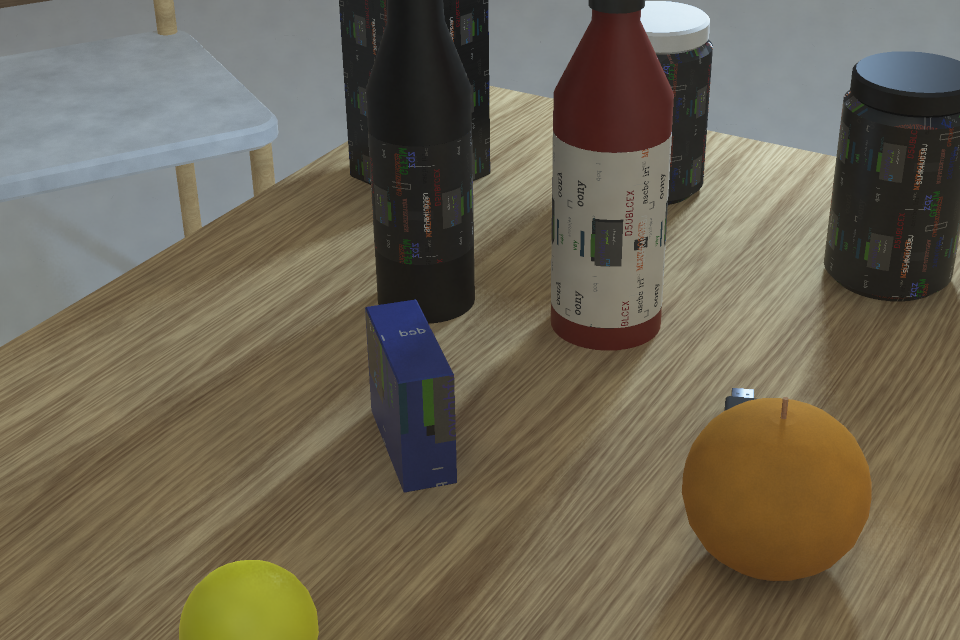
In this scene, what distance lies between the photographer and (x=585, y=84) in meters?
0.762

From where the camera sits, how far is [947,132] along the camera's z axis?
2.673ft

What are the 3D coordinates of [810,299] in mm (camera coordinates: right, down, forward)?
(202, -13, 879)

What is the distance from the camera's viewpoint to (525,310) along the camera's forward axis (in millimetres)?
873

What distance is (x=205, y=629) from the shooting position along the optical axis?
56.7cm

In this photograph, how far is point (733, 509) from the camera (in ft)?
2.029

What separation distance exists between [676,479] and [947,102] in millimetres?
275

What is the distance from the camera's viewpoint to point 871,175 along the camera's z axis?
838 millimetres

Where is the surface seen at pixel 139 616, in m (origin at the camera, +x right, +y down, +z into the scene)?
(-0.152, 0.132, 0.641)

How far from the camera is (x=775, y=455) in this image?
616 millimetres

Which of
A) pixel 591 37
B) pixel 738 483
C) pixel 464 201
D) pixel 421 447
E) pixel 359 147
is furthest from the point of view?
pixel 359 147

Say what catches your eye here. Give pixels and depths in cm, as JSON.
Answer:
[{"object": "bottle", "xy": [610, 184], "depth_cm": 77.8}, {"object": "jar", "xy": [897, 178], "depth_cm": 83.0}]

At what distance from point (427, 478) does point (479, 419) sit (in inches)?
2.64

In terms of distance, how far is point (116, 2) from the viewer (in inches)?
143.96

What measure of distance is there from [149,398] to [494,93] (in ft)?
1.613

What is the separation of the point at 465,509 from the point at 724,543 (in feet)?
0.451

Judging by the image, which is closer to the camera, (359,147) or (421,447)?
(421,447)

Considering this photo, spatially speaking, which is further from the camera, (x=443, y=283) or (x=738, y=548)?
(x=443, y=283)
